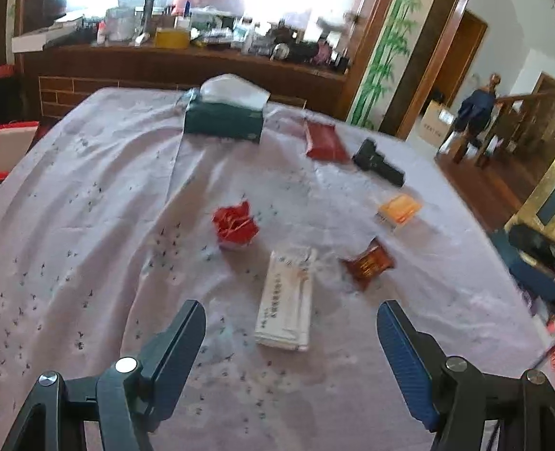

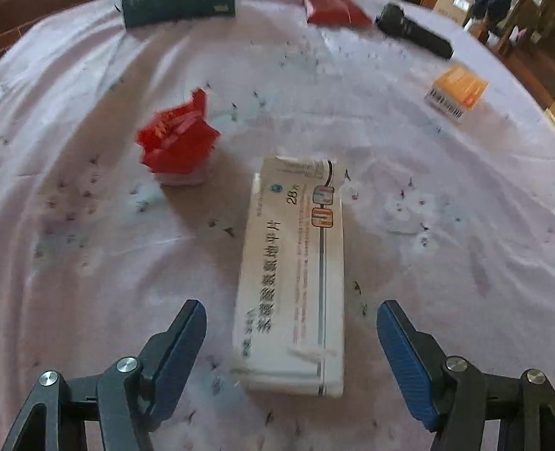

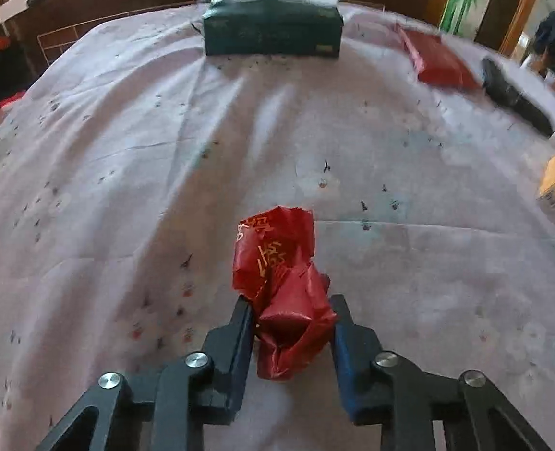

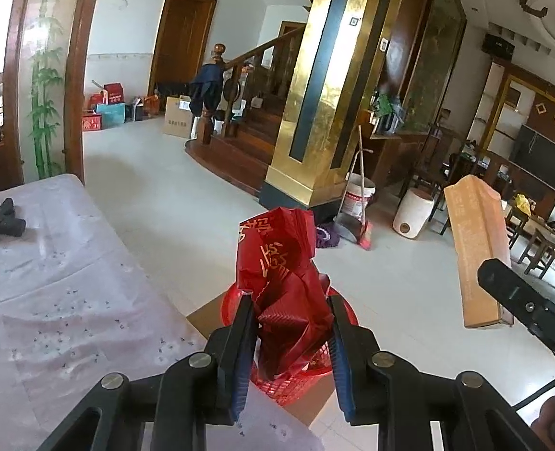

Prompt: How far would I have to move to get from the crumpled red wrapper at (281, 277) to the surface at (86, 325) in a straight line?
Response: 0.378 m

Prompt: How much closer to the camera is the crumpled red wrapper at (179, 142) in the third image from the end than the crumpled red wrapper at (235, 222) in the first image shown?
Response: 0.187 m

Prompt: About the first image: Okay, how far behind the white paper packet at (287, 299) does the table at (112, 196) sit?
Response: 0.059 m

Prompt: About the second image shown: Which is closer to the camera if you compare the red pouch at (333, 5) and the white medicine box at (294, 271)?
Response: The white medicine box

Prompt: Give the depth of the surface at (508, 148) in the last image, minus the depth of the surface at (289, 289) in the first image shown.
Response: 3.377 m

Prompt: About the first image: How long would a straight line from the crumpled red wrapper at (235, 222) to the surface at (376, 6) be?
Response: 0.809 m

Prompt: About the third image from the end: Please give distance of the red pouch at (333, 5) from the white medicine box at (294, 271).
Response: 0.379 m

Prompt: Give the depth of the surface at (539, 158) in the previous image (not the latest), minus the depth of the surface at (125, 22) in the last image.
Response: -2.912 m

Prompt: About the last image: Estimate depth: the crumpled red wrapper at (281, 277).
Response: 0.114 m

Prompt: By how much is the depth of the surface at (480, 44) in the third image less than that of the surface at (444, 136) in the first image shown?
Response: 2.396 m

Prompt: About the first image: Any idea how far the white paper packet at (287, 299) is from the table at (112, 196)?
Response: 0.267 m

